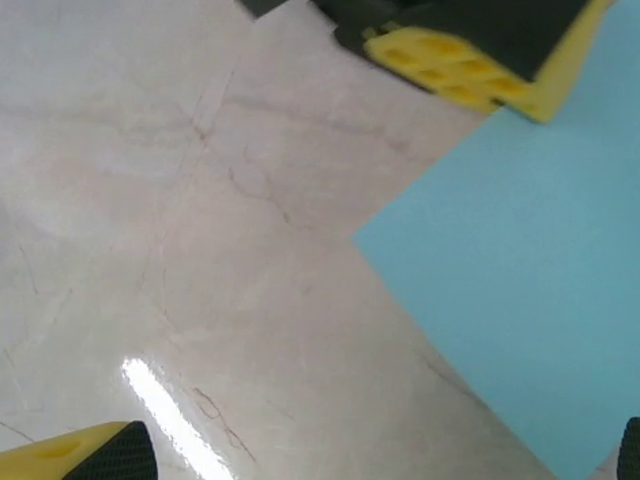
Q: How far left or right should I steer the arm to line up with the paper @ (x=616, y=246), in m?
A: Right: 0.076 m.
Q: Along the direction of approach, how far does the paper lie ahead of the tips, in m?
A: Approx. 0.089 m.
